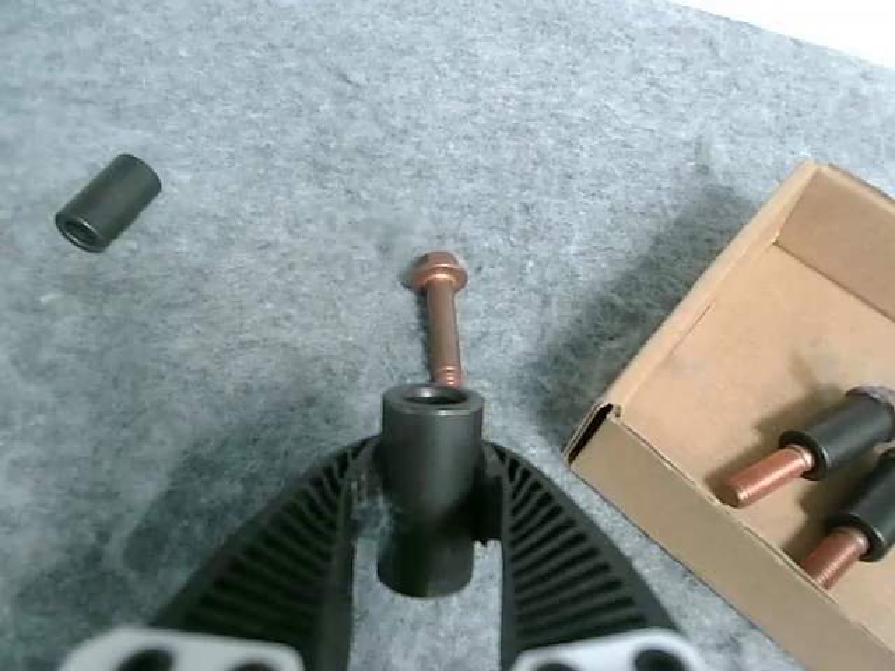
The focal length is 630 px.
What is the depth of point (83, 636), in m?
0.15
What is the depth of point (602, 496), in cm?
19.1
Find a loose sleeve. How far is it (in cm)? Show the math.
Location: (106, 203)
Edge pixels: (70, 241), (147, 164)
Size in the image = √((147 - 70)² + (241 - 164)²) = 109 px
Physical size ≈ 3.7 cm
Depth = focal length · physical size / size in the image = 630 · 3.7 / 109 = 21.4 cm
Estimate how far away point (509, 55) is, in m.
0.32
